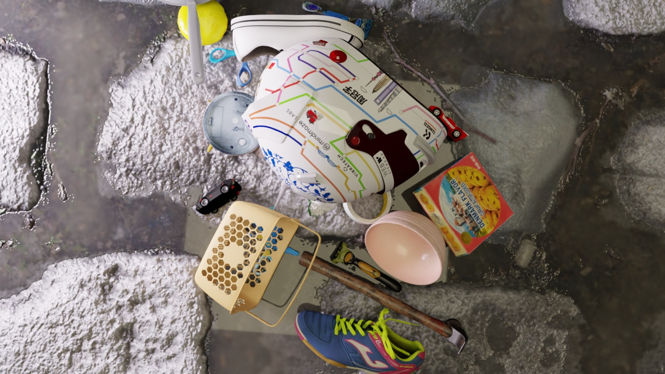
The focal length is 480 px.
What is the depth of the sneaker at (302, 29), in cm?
88.0
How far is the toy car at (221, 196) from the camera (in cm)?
89.4
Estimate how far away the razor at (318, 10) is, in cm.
92.1
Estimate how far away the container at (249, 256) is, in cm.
83.6
